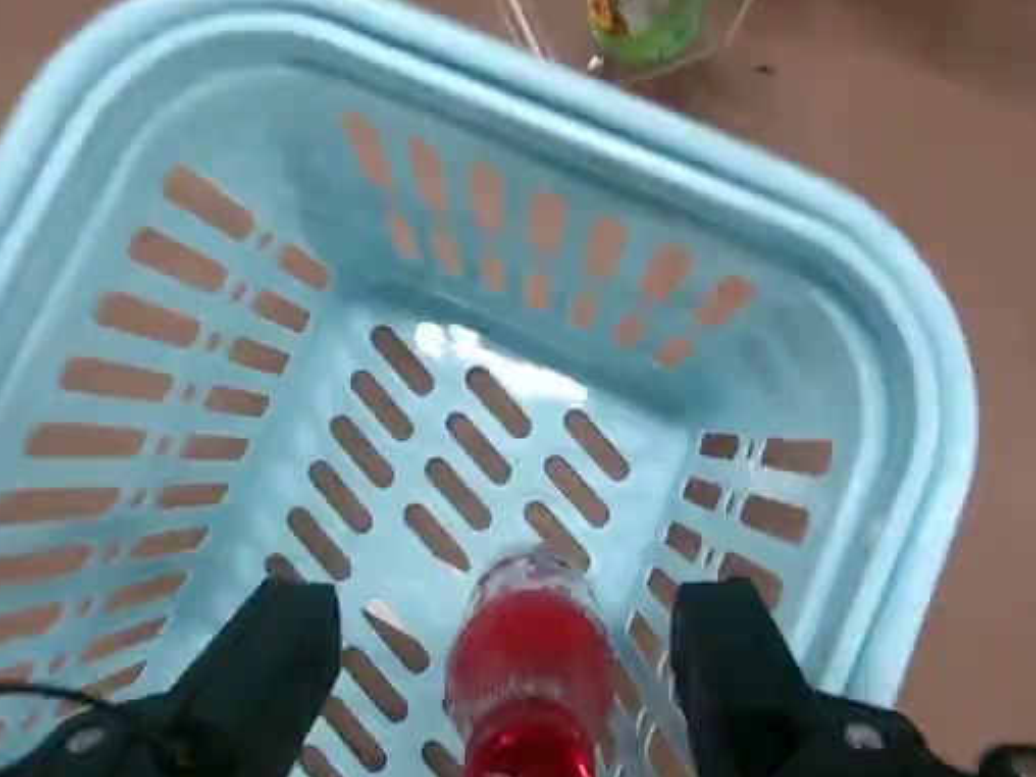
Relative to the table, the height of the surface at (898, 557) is 18 cm.
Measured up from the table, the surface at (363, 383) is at 0 cm.
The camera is 35 cm above the table.
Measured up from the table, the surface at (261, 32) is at 18 cm.
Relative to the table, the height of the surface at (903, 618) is 18 cm.
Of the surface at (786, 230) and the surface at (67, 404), the surface at (786, 230) is higher.
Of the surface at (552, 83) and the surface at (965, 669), the surface at (965, 669) is lower.
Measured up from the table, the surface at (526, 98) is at 18 cm.
